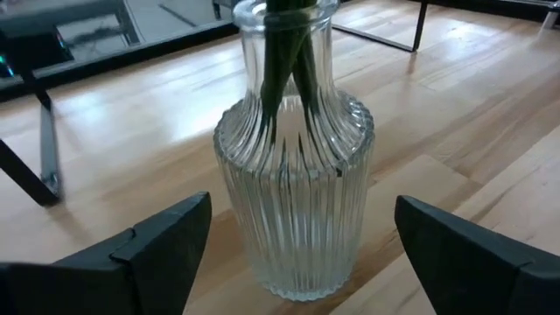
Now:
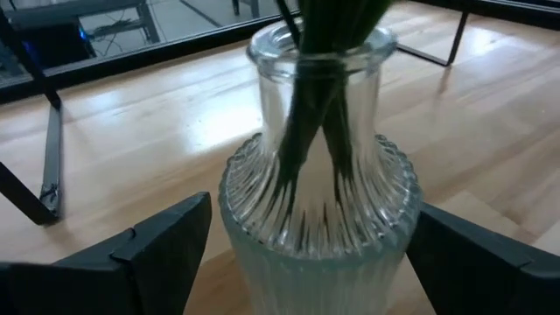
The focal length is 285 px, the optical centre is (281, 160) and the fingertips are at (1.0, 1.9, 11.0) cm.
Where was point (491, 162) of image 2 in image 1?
[447, 129]
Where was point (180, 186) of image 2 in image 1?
[171, 166]
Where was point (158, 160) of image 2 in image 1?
[149, 146]
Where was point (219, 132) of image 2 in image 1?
[203, 119]
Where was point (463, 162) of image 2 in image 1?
[423, 131]
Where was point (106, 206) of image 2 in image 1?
[102, 187]
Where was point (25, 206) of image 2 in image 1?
[29, 187]
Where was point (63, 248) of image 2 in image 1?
[63, 226]
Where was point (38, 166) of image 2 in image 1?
[36, 158]
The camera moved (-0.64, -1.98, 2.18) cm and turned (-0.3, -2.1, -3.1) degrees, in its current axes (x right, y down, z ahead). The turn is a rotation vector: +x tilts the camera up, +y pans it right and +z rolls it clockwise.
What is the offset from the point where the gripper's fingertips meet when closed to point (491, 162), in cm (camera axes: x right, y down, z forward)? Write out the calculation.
Match in image 1: (447, 129)
Lens distortion: small
With the camera's turn undone = (447, 129) rotated by (0.3, 2.1, 3.1) degrees = (463, 136)
Disparity in x = 463 - 491 = -28 px
Pixels from centre = 463 - 281 = 182 px
Depth = (focal length * move right - pixels from centre * move ahead) / disparity = (285 * (-0.64) - 182 * 2.18) / (-28) = (-182.4 - 396.76) / (-28) = -579.16 / (-28) = 20.7 cm
Right of the camera: about 15.4 cm
Down from the camera: about 0.2 cm
From the fingertips = (right, down, depth) - fingertips = (15.4, 0.2, 20.7) - (1.0, 1.9, 11.0) = (14.4, -1.7, 9.7) cm
Between the fingers? no
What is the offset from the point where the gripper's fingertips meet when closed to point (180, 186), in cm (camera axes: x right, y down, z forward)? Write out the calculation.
Match in image 1: (171, 166)
Lens distortion: small
With the camera's turn undone = (171, 166) rotated by (0.3, 2.1, 3.1) degrees = (183, 159)
Disparity in y = 159 - 186 = -27 px
Pixels from centre = 159 - 160 = -1 px
Depth = (focal length * move down - pixels from centre * move ahead) / disparity = (285 * (-1.98) - (-1) * 2.18) / (-27) = (-564.3 - (-2.18)) / (-27) = -562.12 / (-27) = 20.8 cm
Right of the camera = (x - centre x) * depth / focal length = (180 - 281) * 20.8 / 285 = -7.4 cm
Down from the camera = (y - centre y) * depth / focal length = (186 - 160) * 20.8 / 285 = 1.9 cm
From the fingertips = (right, down, depth) - fingertips = (-7.4, 1.9, 20.8) - (1.0, 1.9, 11.0) = (-8.4, 0.0, 9.8) cm
Between the fingers? no
